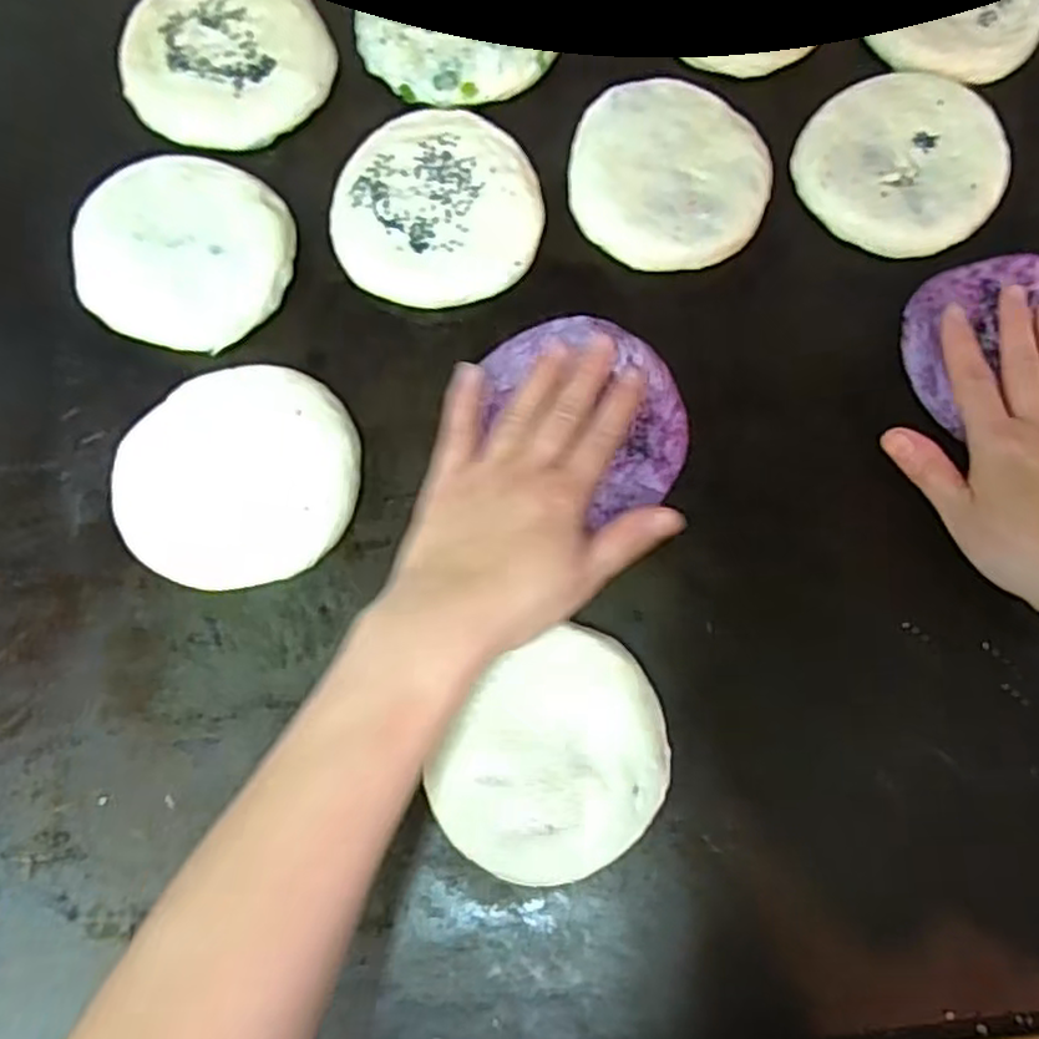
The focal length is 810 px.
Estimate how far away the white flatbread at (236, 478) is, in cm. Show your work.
Edges: (110, 477), (361, 477)
Physical size ≈ 12.9 cm
Size in pixels = 361 - 110 = 251 px
Distance = focal length * physical size / size in pixels = 810 * 12.9 / 251 = 41.6 cm
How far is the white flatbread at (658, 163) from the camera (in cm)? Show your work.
Edges: (567, 175), (773, 175)
Physical size ≈ 11.9 cm
Size in pixels = 773 - 567 = 206 px
Distance = focal length * physical size / size in pixels = 810 * 11.9 / 206 = 46.8 cm
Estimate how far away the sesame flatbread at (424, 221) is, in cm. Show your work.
Edges: (329, 209), (544, 209)
Physical size ≈ 12.2 cm
Size in pixels = 544 - 329 = 215 px
Distance = focal length * physical size / size in pixels = 810 * 12.2 / 215 = 46.0 cm
